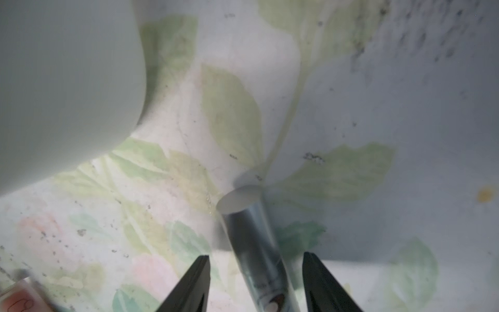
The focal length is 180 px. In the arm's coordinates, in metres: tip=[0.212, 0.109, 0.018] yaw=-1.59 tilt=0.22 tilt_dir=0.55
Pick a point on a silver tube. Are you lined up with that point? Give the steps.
Silver tube: at (273, 300)
Going straight down, the gripper lands at: (252, 261)
Gap right in the picture: about 0.011 m
Gap up in the picture: about -0.007 m
Picture right, in the arm's axes = (cos(yaw), sin(yaw)) = (cos(-1.59), sin(-1.59)) = (-0.019, -1.000)
Picture up, in the arm's axes = (-sin(yaw), cos(yaw)) = (1.000, -0.019)
Move = gap right * picture right + gap up * picture up = 0.011 * (-0.019, -1.000) + (-0.007) * (1.000, -0.019) = (-0.007, -0.011) m
Target = tip + move = (0.212, 0.109) + (-0.007, -0.011) = (0.205, 0.098) m
Distance to move = sqrt((-0.007)^2 + (-0.011)^2) = 0.013 m
Lined up (within 0.02 m)? 0.013 < 0.02, so yes
